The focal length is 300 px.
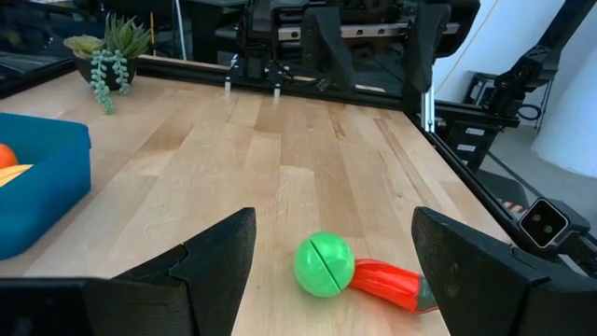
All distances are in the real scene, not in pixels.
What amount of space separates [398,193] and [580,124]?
10.089 feet

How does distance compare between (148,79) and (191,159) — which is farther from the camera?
(148,79)

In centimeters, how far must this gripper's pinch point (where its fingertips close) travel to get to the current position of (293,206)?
23.1

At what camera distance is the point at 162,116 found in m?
0.484

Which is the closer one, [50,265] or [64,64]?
[50,265]

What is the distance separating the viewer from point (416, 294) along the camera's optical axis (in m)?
0.230

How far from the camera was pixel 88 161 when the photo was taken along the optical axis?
0.297 metres

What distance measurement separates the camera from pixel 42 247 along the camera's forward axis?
0.242 meters

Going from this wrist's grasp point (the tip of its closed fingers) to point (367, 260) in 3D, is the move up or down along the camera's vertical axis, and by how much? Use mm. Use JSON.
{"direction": "down", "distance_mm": 57}

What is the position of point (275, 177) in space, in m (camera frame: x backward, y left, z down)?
(-0.383, 0.033, 0.008)

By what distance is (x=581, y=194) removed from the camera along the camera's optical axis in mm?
2242

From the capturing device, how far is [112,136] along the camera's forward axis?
1.332ft

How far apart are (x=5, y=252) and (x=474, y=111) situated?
821mm

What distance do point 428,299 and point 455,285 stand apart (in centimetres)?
17.6

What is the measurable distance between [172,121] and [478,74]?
3275 millimetres

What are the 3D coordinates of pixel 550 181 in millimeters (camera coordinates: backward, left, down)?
(-2350, -1962, 78)

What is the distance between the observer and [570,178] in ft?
8.051

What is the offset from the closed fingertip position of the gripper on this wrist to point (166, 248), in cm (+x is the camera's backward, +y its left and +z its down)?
(-15.2, 12.8, 4.8)

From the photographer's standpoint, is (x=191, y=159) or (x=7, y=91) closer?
(x=191, y=159)

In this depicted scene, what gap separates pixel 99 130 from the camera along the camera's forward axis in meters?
0.415

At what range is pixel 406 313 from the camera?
9.59 inches

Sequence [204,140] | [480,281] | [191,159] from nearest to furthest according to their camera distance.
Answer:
[480,281] → [191,159] → [204,140]

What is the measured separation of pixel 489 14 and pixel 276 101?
9.409 feet

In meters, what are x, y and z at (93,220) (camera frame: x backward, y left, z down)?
(-0.275, 0.191, 0.045)

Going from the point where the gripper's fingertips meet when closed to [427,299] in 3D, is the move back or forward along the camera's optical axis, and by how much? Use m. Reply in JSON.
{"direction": "forward", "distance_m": 0.119}

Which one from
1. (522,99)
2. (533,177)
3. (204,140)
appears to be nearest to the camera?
(204,140)

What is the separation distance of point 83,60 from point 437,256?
614mm
